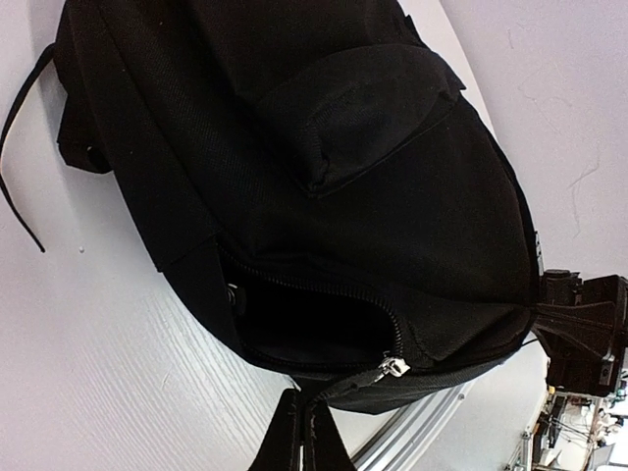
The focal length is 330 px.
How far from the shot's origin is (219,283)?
0.122 metres

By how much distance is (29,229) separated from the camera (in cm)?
18.3

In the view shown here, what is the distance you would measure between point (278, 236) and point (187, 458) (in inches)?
9.02

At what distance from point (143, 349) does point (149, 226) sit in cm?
15.2

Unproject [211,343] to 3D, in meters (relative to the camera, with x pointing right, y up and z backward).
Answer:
(-0.078, -0.094, -0.257)

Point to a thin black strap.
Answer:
[17,104]

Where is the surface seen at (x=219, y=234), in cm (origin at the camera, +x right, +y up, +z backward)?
(-3.4, -0.2, -12.9)

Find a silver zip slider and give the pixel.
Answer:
[392,368]

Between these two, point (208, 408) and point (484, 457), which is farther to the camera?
point (484, 457)

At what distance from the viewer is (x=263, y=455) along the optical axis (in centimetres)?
6.0

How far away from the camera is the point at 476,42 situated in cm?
60.5

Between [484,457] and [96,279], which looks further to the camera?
[484,457]

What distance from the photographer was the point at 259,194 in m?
0.140

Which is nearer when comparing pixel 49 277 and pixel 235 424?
pixel 49 277

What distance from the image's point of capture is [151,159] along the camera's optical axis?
0.403 ft

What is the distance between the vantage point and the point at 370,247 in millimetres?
163

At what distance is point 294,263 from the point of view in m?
0.143

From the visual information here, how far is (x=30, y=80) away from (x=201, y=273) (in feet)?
0.752

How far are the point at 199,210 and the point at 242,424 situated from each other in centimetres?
22.9
